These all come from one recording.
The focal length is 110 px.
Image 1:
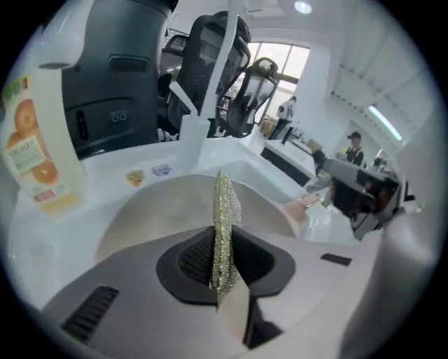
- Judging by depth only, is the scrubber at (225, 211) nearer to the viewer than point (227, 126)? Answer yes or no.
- Yes
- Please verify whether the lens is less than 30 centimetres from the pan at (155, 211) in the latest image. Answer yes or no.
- Yes
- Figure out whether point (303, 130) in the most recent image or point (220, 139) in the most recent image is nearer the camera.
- Point (220, 139) in the most recent image
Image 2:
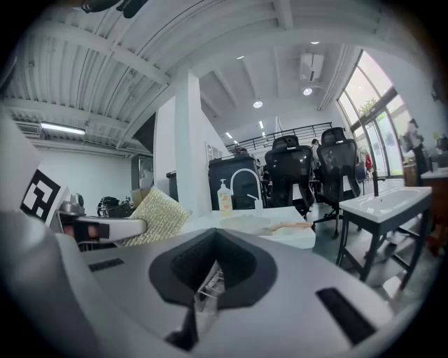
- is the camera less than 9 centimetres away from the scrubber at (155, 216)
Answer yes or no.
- No
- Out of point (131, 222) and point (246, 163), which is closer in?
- Point (131, 222)
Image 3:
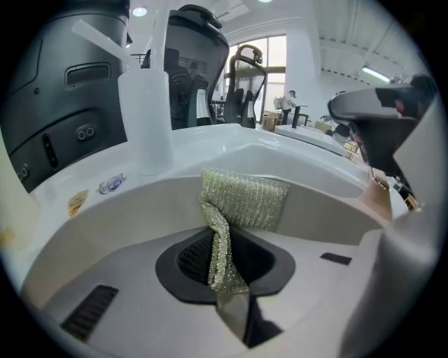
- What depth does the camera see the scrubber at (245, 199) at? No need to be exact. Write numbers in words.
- Eleven centimetres
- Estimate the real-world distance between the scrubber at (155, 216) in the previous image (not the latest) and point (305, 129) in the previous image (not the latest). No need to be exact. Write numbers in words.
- Six hundred eighty-four centimetres
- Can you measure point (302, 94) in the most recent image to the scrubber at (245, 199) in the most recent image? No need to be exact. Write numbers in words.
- Four hundred seventy-three centimetres
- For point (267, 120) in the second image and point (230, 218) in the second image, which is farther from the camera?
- Point (267, 120) in the second image
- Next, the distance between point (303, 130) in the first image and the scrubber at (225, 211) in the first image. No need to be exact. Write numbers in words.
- Four hundred seventy centimetres
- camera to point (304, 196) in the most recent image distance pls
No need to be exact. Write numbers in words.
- Nine centimetres
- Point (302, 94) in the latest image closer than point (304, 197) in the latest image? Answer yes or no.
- No
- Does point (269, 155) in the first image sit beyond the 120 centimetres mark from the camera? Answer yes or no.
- No
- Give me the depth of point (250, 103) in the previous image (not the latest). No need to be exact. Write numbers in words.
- Four hundred ninety-five centimetres
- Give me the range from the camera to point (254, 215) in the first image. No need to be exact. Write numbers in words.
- Twenty-three centimetres
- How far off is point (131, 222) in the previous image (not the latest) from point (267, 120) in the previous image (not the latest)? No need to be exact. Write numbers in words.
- Six hundred sixty-five centimetres
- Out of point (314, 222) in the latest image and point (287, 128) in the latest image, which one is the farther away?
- Point (287, 128) in the latest image
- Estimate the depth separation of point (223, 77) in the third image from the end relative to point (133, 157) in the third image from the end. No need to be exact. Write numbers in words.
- Thirty-four centimetres
